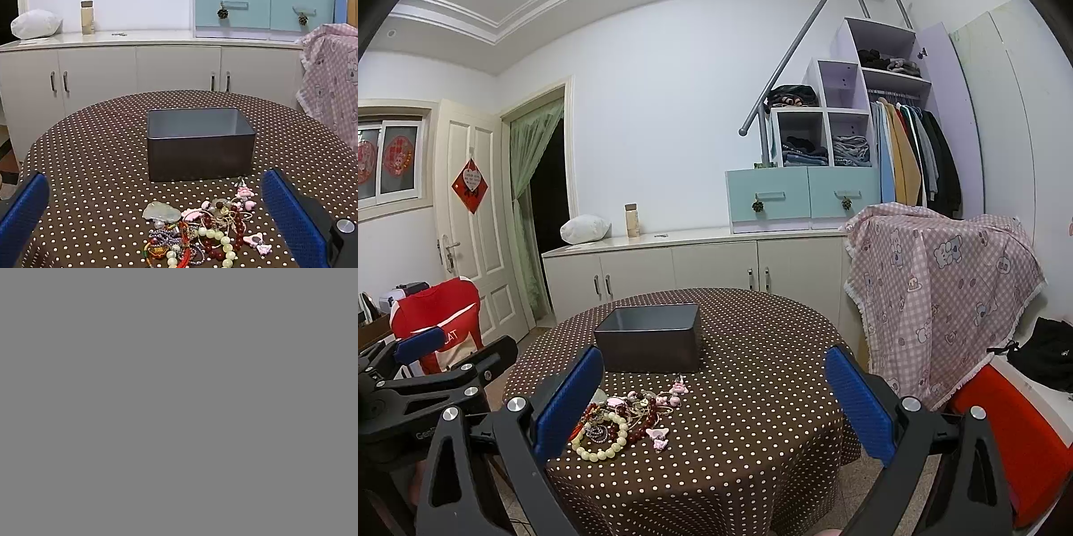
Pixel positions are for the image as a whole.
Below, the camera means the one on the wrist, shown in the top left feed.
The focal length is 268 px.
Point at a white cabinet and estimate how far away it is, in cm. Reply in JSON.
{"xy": [145, 68], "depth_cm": 117.5}
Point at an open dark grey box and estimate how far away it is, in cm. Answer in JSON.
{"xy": [199, 142], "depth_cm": 32.3}
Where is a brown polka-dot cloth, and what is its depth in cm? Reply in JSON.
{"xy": [94, 175], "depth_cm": 35.4}
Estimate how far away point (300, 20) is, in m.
1.121
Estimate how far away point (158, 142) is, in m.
0.321
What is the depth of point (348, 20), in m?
1.017
